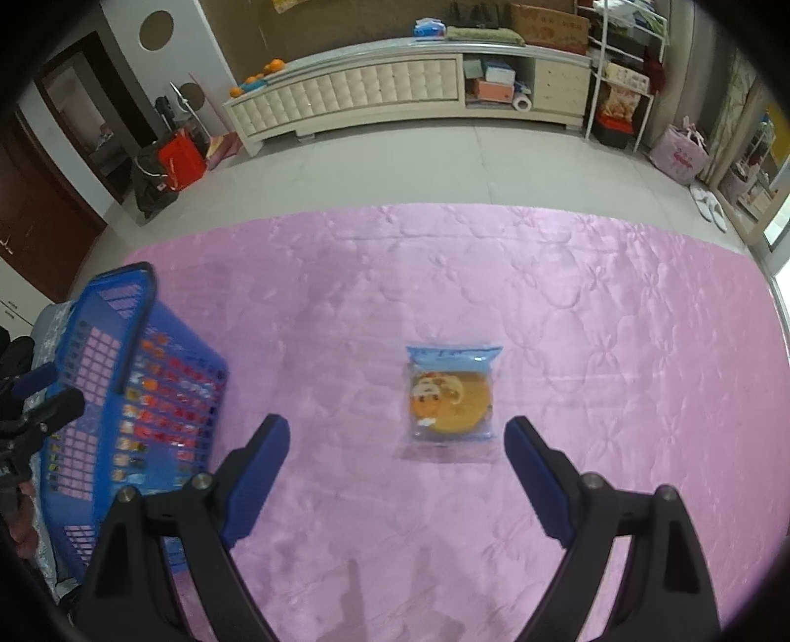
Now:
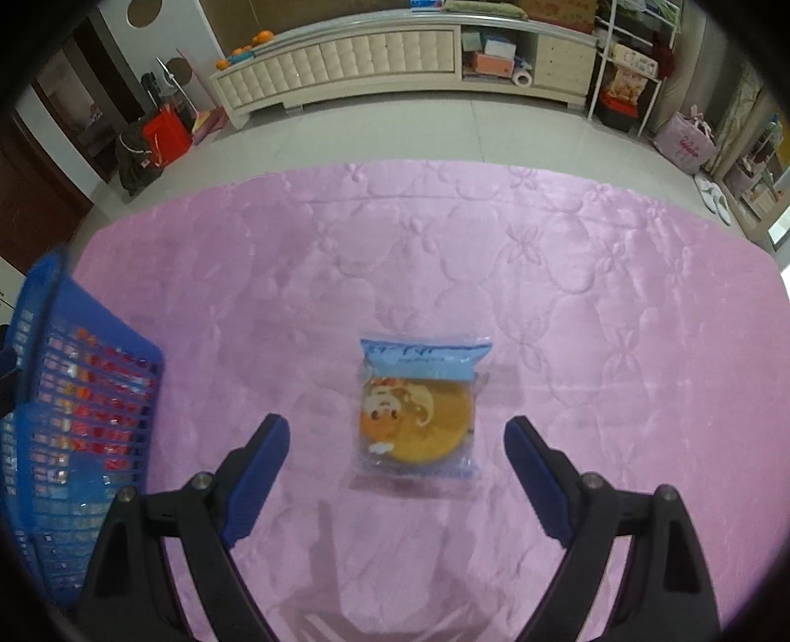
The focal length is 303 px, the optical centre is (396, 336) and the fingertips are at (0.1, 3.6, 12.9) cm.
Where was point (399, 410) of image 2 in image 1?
[438, 394]
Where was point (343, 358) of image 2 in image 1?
[391, 361]
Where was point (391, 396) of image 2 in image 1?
[433, 384]
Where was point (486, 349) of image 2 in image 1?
[498, 351]
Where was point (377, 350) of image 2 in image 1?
[420, 353]
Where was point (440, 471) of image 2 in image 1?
[470, 438]
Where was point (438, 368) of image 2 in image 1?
[465, 364]
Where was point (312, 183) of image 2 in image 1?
[352, 222]
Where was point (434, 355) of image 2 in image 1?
[461, 355]
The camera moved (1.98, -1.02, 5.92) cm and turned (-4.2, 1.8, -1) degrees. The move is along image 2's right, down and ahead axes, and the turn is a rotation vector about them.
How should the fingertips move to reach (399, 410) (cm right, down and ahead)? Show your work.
In image 1: (438, 394)
Lens distortion: small
Without the rotation = (438, 394) rotated by (4.2, -1.8, 1) degrees = (427, 372)
Shift in y = 372 - 410 = -38 px
Pixels from centre = 372 - 336 = 36 px
Depth = (focal length * move down - pixels from centre * move ahead) / shift = (303 * (-1.02) - 36 * 5.92) / (-38) = (-309.06 - 213.12) / (-38) = -522.18 / (-38) = 13.7 cm
Right of the camera ~ 0.1 cm
Down from the camera ~ 3.5 cm
Offset = (right, down, depth) - fingertips = (0.1, 3.5, 13.7) - (0.1, 3.6, 12.9) = (0.0, -0.1, 0.8) cm
Between the fingers? maybe
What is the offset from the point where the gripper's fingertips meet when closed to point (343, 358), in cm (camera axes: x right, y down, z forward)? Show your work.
In image 1: (391, 361)
Lens distortion: small
Without the rotation = (391, 361) rotated by (4.2, -1.8, 1) degrees = (381, 339)
Shift in x = 381 - 343 = 38 px
Pixels from centre = 381 - 396 = -15 px
Depth = (focal length * move right - pixels from centre * move ahead) / shift = (303 * 1.98 - (-15) * 5.92) / 38 = (599.94 - (-88.8)) / 38 = 688.74 / 38 = 18.1 cm
Right of the camera = (x - centre x) * depth / focal length = (343 - 396) * 18.1 / 303 = -3.2 cm
Down from the camera = (y - centre y) * depth / focal length = (358 - 336) * 18.1 / 303 = 1.3 cm
Offset = (right, down, depth) - fingertips = (-3.2, 1.3, 18.1) - (0.1, 3.6, 12.9) = (-3.3, -2.3, 5.2) cm
Between the fingers? no
